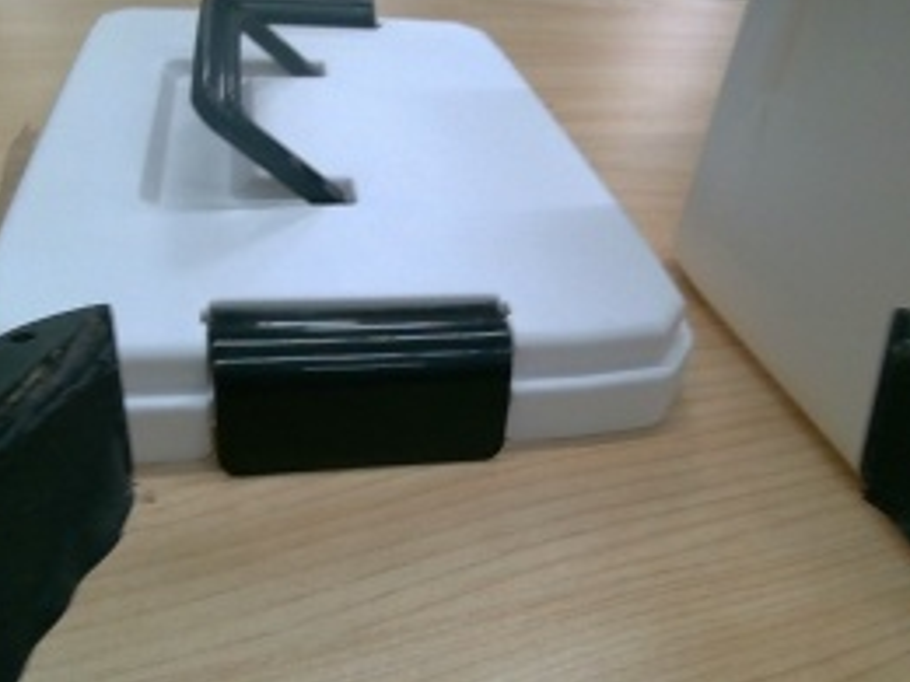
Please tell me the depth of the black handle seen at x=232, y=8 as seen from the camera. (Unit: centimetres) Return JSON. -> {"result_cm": 25.6}
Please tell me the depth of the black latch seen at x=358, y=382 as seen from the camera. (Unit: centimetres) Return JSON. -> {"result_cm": 16.6}
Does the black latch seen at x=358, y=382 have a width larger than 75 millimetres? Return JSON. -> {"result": false}
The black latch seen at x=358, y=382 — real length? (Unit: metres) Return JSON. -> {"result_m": 0.065}
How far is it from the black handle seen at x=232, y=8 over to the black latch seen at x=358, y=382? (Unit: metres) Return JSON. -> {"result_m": 0.157}
